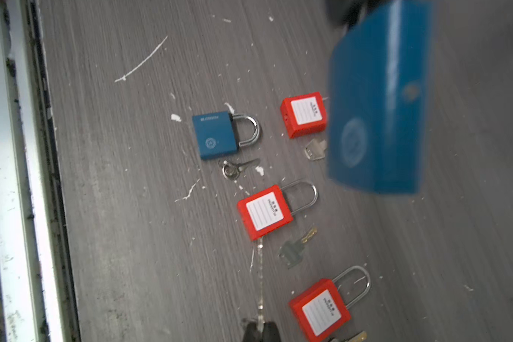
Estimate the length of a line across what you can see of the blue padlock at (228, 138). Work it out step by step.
Real size: about 4.4 cm
Endpoints: (223, 111), (232, 153)
Apparent size = sqrt((232 - 223)^2 + (153 - 111)^2) = 43 px
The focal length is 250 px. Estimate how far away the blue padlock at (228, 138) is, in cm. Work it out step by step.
Depth = focal length * real size / apparent size = 250 * 4.4 / 43 = 25.6 cm
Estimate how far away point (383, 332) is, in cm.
26.2
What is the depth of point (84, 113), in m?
0.257
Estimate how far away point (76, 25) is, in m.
0.277
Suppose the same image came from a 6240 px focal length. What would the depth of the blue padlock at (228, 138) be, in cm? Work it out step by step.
Depth = focal length * real size / apparent size = 6240 * 4.4 / 43 = 638.5 cm
